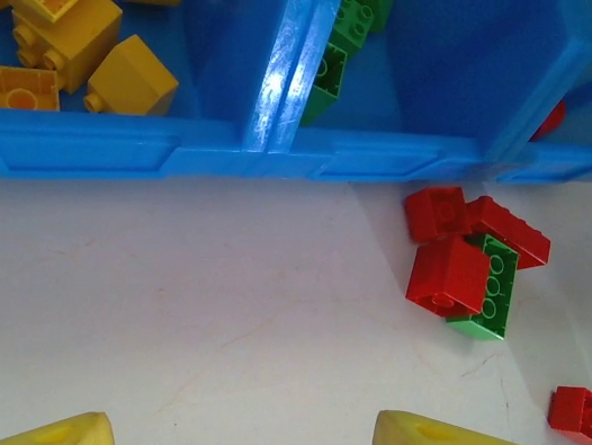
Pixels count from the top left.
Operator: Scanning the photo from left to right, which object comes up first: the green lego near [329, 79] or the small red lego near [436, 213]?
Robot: the green lego
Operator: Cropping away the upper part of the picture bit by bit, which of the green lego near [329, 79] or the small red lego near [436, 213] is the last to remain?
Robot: the small red lego
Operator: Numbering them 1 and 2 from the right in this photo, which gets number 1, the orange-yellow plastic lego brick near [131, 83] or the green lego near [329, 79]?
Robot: the green lego
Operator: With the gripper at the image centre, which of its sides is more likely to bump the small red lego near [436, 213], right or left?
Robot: right
